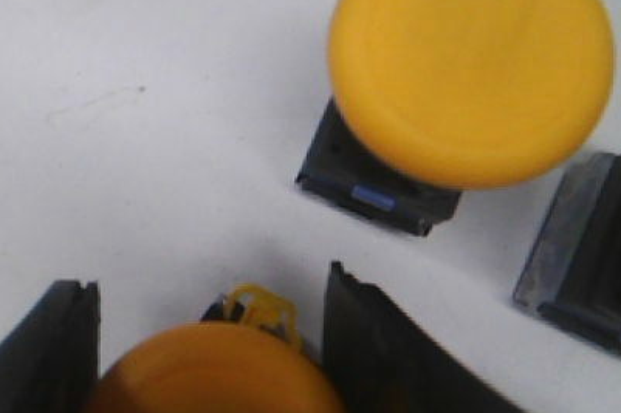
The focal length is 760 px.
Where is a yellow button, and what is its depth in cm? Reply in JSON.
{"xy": [470, 50], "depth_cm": 10.3}
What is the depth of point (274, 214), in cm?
17.6
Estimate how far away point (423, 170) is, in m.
0.103
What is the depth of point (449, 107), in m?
0.102
